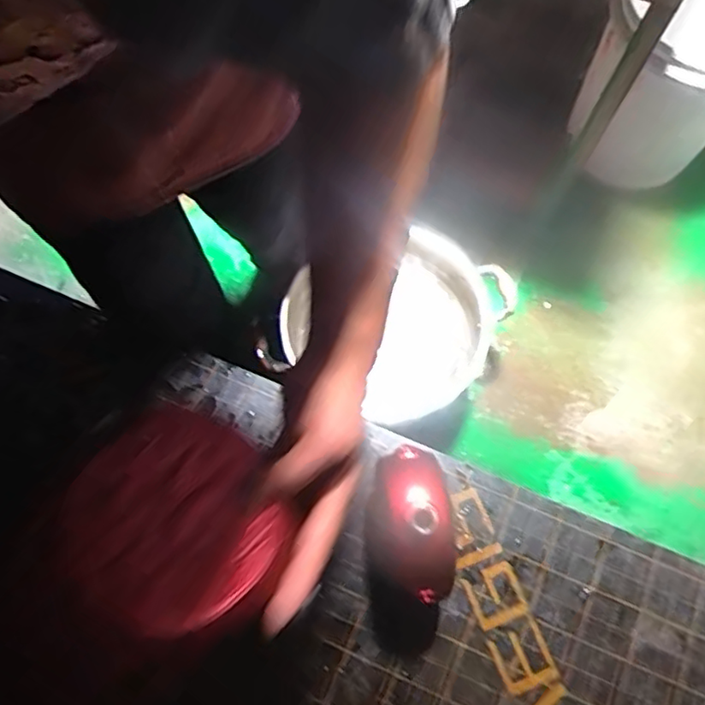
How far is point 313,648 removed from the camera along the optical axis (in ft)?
1.999

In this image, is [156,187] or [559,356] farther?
[559,356]

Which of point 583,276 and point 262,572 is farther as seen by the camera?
point 583,276

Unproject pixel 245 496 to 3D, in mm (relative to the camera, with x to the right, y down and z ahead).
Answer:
(-62, 84, 351)

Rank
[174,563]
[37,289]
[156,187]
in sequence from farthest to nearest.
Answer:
1. [37,289]
2. [156,187]
3. [174,563]

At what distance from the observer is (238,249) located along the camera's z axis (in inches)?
48.72

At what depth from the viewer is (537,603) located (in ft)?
2.007

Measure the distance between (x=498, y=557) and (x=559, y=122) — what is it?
3.588 feet

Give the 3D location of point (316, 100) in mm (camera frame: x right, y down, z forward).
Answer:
(-20, -145, 346)

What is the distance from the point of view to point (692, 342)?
114.9 centimetres

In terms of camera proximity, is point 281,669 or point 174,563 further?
point 281,669

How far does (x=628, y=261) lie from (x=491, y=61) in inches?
20.98

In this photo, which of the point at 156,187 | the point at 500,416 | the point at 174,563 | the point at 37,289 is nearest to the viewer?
the point at 174,563

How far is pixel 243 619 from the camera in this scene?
616mm

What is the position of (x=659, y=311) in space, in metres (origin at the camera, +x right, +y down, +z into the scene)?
(0.595, -0.081, 1.169)

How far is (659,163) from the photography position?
1.138m

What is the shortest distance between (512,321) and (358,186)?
0.878 m

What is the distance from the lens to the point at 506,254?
121.0 centimetres

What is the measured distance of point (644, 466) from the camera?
1084 mm

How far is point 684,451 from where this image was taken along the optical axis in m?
1.097

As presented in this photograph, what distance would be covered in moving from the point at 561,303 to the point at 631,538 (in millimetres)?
634

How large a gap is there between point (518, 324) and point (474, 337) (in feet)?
0.819

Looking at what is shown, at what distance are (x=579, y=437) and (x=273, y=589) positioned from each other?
0.897 metres
